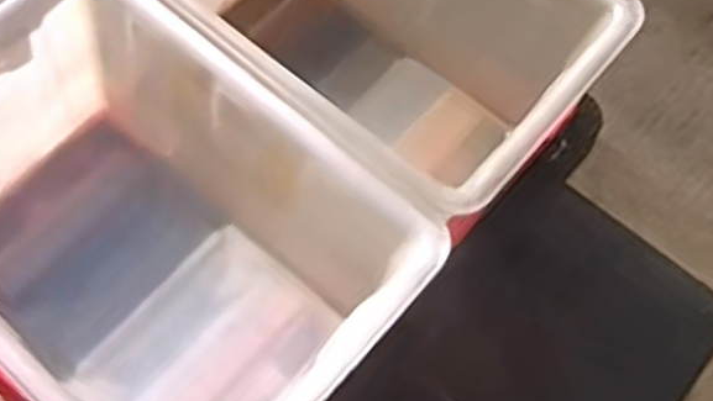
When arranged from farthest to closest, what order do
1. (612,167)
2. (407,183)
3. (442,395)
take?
(612,167)
(442,395)
(407,183)

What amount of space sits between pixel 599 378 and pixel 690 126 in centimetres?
56.9

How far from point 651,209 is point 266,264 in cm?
80.3

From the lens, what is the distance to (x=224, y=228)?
161.4cm

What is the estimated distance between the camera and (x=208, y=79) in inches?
52.40

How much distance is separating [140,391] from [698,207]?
3.746ft

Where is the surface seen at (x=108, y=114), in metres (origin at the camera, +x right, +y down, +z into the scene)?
(-0.450, -0.156, 1.614)

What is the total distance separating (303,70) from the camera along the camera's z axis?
186.1cm

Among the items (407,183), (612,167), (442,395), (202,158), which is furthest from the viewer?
(612,167)

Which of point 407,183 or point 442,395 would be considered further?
point 442,395

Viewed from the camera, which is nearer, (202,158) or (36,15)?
(36,15)

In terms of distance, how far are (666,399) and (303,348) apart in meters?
0.682

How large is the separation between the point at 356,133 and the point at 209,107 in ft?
0.757

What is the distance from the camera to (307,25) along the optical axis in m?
1.855

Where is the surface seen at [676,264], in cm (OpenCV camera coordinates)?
(60.7, 12.2, 187.4)

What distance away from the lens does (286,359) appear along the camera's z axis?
1516 mm

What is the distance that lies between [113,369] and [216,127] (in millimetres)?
438

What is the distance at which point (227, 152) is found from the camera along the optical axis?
4.660 feet

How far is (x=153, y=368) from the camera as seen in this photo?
58.49 inches

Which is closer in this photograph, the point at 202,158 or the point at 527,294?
the point at 202,158

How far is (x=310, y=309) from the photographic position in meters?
1.561

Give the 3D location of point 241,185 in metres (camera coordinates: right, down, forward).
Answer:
(-0.186, -0.024, 1.464)

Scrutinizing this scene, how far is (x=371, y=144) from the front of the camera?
1320 mm
